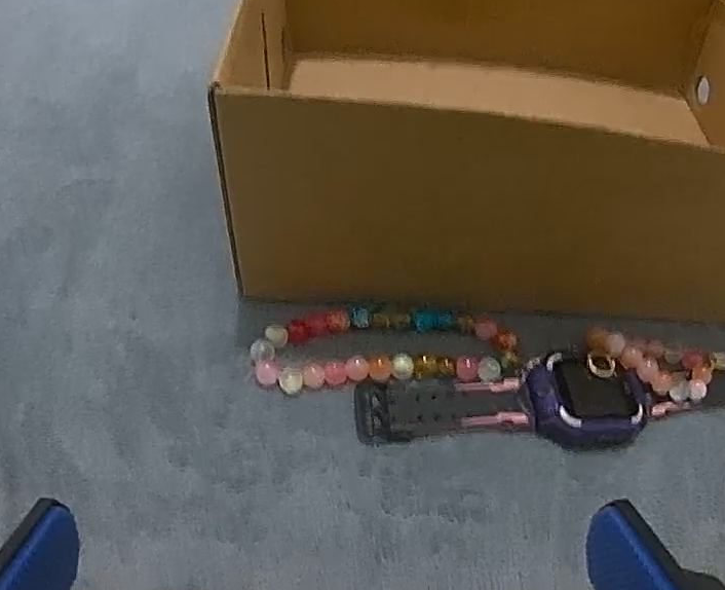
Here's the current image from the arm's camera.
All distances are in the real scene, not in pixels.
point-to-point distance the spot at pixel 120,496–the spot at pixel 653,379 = 228 mm.
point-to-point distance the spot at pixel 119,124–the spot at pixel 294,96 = 207 mm.
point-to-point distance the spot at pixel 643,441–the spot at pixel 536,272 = 87 mm.
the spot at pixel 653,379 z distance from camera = 255 mm.
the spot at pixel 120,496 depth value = 224 mm.
